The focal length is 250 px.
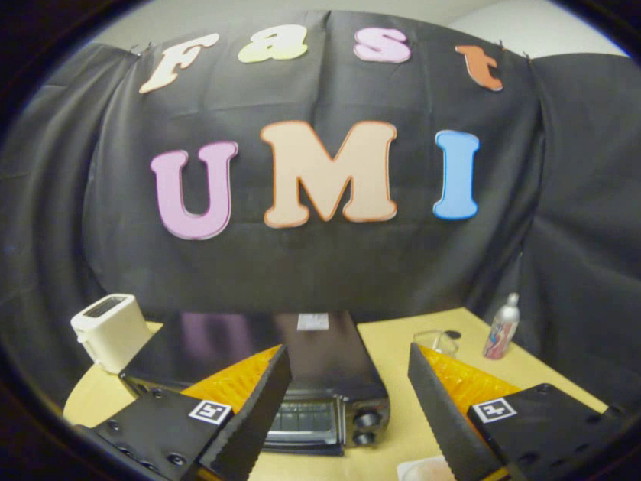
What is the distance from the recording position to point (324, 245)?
68.5 centimetres

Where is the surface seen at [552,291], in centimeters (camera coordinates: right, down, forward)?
(80.0, 19.8, 57.2)

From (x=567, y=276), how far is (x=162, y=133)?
56.29 inches

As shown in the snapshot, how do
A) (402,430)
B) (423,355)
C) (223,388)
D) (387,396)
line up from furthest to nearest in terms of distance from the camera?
(402,430) > (387,396) > (423,355) > (223,388)

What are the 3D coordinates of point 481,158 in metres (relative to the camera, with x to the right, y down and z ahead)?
(0.504, -0.314, 0.643)

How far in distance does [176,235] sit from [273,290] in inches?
13.91

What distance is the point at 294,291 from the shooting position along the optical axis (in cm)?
70.9

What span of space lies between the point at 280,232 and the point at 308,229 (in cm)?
7.5

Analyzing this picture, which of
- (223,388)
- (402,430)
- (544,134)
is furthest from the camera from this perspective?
(544,134)

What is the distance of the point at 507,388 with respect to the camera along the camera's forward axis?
0.064 meters

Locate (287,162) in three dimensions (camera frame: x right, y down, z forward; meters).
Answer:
(-0.090, -0.233, 0.624)

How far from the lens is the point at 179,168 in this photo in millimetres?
629

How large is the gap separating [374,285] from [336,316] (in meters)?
0.363

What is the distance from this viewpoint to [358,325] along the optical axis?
0.670 m

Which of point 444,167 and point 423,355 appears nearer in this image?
point 423,355

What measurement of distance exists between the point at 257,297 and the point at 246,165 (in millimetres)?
429

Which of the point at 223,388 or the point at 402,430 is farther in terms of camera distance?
the point at 402,430

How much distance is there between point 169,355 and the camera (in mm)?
254

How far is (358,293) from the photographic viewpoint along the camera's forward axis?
717 mm

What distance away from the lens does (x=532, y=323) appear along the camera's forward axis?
641mm

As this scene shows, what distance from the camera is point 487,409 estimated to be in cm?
5.0

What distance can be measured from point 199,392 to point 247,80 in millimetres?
826

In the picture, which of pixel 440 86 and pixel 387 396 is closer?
pixel 387 396
